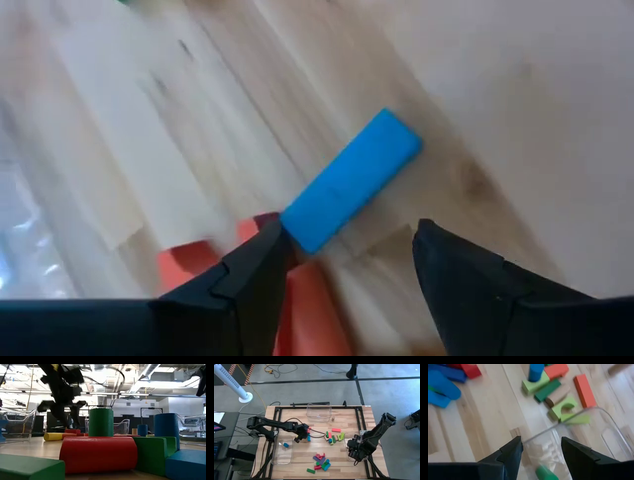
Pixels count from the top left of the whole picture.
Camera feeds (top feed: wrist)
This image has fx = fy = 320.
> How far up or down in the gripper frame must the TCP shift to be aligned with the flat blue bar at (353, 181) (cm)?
0.5 cm up
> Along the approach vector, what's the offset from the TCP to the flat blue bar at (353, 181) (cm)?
about 4.3 cm
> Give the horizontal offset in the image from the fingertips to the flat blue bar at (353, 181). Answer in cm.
0.5 cm right
